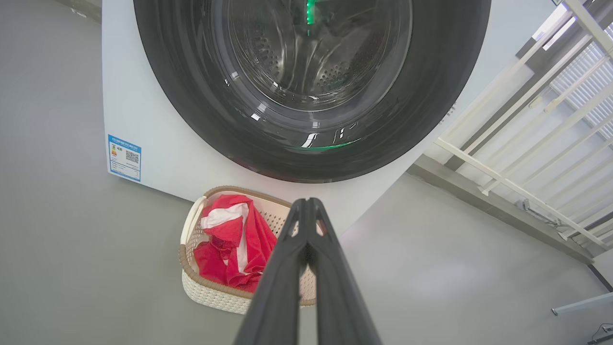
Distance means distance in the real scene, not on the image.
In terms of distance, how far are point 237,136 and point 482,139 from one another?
1.547m

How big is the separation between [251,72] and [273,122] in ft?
0.320

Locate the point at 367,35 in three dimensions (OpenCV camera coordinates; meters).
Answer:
(0.095, -0.211, 0.353)

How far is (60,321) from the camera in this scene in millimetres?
339

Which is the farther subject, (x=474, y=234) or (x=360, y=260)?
(x=474, y=234)

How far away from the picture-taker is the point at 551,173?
1453 mm

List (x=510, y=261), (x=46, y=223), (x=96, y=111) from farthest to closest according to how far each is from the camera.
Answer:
(x=510, y=261) → (x=96, y=111) → (x=46, y=223)

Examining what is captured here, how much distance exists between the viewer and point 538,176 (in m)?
1.489

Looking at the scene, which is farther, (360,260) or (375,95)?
(360,260)

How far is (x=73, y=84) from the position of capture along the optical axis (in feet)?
2.319

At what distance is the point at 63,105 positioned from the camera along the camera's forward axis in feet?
2.079

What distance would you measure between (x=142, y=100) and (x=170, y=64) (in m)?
0.117

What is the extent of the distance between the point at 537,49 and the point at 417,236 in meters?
1.132

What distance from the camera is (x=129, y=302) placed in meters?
0.400

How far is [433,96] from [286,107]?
0.252 m

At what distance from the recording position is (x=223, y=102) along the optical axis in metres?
0.394

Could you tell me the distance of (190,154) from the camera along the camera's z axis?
48.3 cm

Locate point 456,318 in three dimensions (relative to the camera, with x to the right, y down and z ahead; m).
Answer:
(0.461, 0.450, 0.711)

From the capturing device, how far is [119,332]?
365mm

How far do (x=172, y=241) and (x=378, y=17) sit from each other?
22.50 inches

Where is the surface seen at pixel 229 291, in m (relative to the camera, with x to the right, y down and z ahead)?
(-0.114, 0.178, 0.351)

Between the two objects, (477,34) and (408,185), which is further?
(408,185)

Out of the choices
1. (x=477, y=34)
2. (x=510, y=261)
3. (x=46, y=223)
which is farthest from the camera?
(x=510, y=261)
